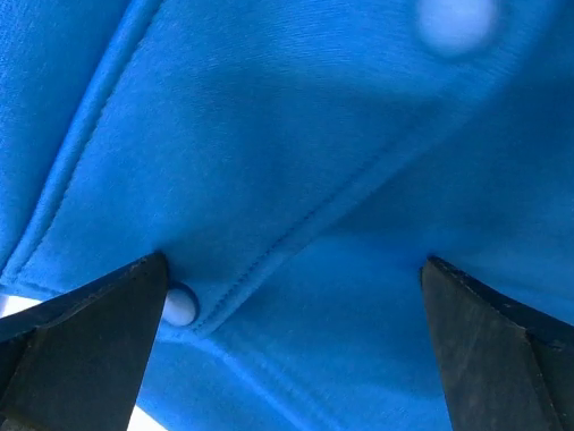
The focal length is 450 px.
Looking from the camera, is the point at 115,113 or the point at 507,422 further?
the point at 115,113

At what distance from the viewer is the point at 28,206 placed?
14.8 cm

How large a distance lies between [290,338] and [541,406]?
0.094 metres

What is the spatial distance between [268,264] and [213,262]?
0.018 meters

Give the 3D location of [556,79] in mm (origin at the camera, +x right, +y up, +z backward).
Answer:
(74, 37, -116)

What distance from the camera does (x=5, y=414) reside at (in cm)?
7.4

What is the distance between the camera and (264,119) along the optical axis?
13.0 cm

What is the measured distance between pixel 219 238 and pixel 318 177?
0.125ft

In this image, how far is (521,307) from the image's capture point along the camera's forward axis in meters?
0.094

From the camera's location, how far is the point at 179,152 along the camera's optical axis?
0.136 m

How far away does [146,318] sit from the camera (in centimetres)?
13.4

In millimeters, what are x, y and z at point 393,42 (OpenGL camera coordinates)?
(28, 46, -114)

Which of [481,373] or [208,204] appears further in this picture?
[208,204]

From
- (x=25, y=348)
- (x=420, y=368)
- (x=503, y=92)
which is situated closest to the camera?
(x=25, y=348)

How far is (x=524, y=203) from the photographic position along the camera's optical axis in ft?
0.420

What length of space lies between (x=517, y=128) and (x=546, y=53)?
2.1 cm

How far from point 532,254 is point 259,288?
8.8 centimetres

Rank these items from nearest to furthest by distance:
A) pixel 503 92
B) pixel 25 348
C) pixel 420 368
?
pixel 25 348, pixel 503 92, pixel 420 368

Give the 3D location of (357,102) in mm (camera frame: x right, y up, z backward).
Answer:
(20, 32, -122)

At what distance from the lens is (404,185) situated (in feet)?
0.431

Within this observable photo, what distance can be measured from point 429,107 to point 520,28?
0.096 feet

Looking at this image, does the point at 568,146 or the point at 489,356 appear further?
the point at 568,146

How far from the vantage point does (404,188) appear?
0.432 ft
